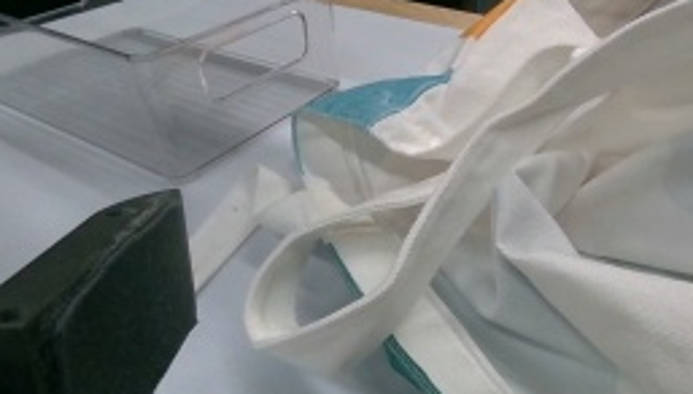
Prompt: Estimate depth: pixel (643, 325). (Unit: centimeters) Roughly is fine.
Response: 15 centimeters

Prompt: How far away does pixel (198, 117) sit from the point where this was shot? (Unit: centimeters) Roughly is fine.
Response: 36 centimeters

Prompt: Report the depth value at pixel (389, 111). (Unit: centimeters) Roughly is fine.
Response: 24 centimeters

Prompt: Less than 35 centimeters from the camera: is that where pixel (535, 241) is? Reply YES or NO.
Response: YES

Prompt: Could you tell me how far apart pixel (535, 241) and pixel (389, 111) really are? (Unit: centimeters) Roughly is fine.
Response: 9 centimeters

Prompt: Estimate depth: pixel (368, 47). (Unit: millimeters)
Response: 514 millimeters

